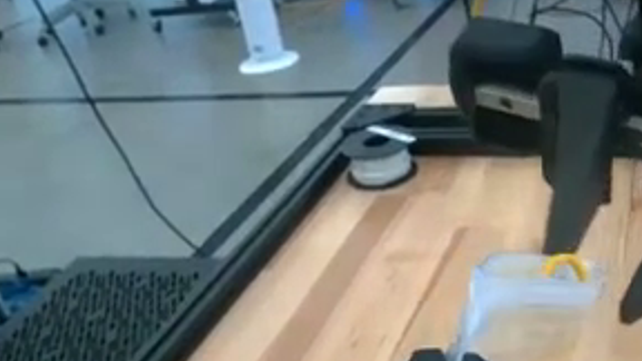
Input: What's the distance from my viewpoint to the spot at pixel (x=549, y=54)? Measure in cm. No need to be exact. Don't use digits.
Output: twenty-eight centimetres
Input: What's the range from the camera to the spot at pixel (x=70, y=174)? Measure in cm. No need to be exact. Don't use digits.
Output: two hundred ninety-seven centimetres
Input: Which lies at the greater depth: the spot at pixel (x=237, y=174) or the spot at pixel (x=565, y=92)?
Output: the spot at pixel (x=237, y=174)
